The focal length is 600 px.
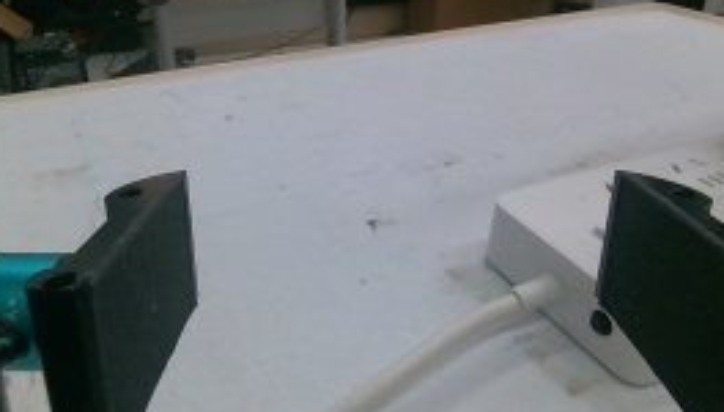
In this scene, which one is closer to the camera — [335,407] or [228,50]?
[335,407]

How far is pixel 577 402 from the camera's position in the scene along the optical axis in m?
0.198

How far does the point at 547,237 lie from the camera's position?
22.5 cm

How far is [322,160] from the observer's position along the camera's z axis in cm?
34.1

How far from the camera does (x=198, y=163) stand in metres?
0.337

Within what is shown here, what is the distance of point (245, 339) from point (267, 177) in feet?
0.405

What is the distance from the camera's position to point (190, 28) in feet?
6.155

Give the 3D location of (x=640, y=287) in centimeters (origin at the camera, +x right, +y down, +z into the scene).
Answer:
(4.6, 1.3, 10.0)

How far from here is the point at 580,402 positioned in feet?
0.650

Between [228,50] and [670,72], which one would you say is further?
[228,50]

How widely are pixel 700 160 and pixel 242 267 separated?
0.217m

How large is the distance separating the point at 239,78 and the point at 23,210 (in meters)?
0.205

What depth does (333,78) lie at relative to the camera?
1.496ft

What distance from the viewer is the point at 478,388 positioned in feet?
0.664

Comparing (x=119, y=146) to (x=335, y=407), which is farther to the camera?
(x=119, y=146)

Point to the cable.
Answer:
(377,394)

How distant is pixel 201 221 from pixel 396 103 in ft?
0.596

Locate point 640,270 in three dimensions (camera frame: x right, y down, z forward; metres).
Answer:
(0.046, 0.011, 0.100)
